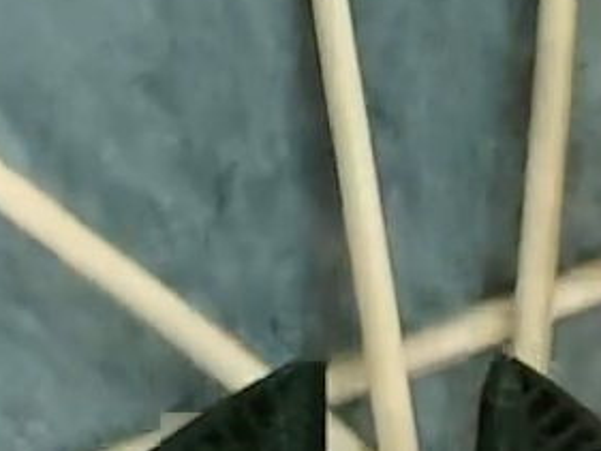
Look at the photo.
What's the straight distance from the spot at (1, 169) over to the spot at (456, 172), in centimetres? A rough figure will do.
About 7 centimetres.

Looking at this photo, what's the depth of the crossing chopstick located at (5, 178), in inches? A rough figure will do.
It's about 6 inches away.

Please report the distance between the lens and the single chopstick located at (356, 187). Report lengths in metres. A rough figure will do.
0.14 metres or so.

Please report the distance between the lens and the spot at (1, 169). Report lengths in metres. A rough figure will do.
0.15 metres or so.

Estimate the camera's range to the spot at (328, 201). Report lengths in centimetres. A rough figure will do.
Maybe 15 centimetres.

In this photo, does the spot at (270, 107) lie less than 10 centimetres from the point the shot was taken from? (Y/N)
N.

